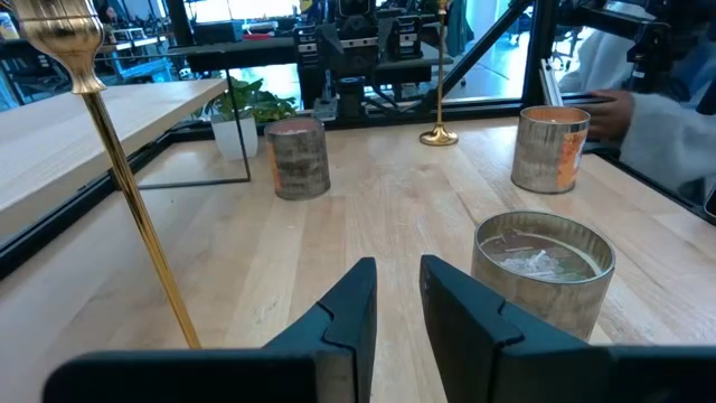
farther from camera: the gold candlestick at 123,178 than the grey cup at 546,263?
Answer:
no
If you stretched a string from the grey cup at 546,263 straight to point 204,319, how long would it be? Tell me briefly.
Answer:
Just about 0.265 m.
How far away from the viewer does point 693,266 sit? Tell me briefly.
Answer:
Estimated at 0.318 m.
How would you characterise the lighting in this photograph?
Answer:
Bright, with daylight in the background
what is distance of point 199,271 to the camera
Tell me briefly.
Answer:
I'd say 0.360 m.
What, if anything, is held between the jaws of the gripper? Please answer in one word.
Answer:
Nothing
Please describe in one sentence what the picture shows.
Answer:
A dark gripper is positioned over a light wooden table bearing metal cans and gold-coloured stands, with a potted plant and equipment in the background and part of a person at the right.
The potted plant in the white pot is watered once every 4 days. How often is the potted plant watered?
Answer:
Once every 4 days
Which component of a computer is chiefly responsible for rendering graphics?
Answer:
The graphics processing unit (GPU)
